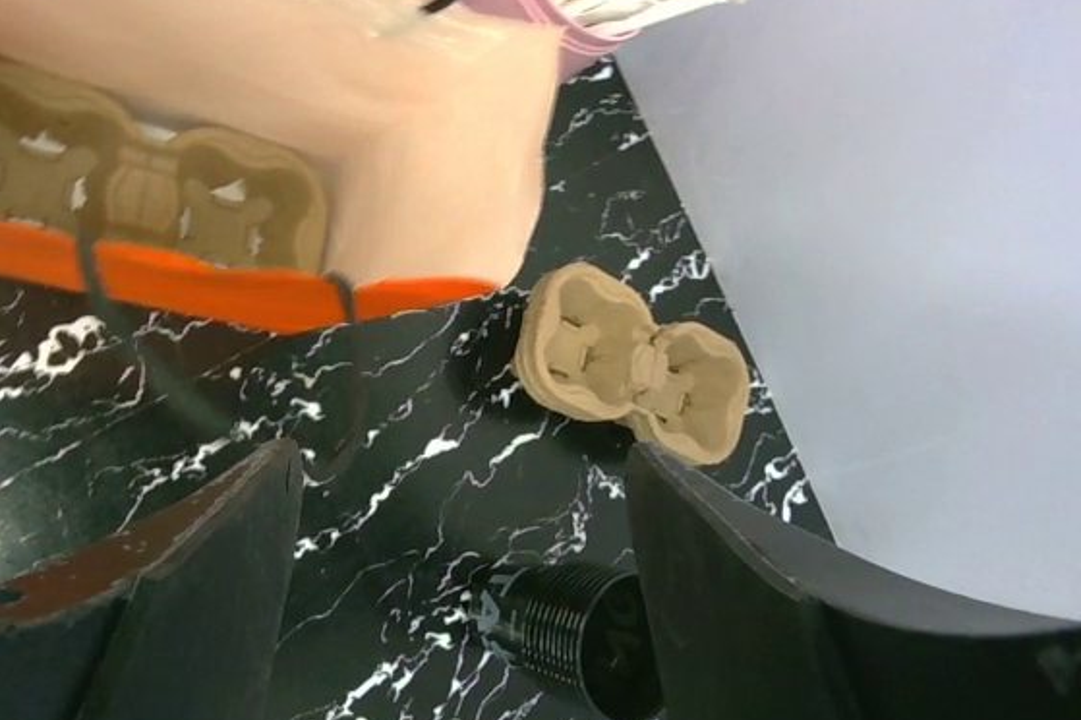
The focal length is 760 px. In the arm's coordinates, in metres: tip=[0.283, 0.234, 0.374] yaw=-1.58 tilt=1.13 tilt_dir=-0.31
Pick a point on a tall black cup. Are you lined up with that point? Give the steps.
Tall black cup: at (567, 626)
Where the gripper would land, going straight down: (153, 479)
Error right in the image ≈ 0.207 m
Error up in the image ≈ -0.085 m
Image right, in the arm's axes = (cos(yaw), sin(yaw)) = (cos(-1.58), sin(-1.58)) = (-0.009, -1.000)
Image up, in the arm's axes = (-sin(yaw), cos(yaw)) = (1.000, -0.009)
Move = error right × image right + error up × image up = 0.207 × (-0.009, -1.000) + (-0.085) × (1.000, -0.009) = (-0.087, -0.206) m
Target = tip + move = (0.283, 0.234) + (-0.087, -0.206) = (0.196, 0.028) m
Length of the move = √((-0.087)² + (-0.206)²) = 0.224 m
Lined up (within 0.02 m)? 0.224 ≥ 0.02, so no
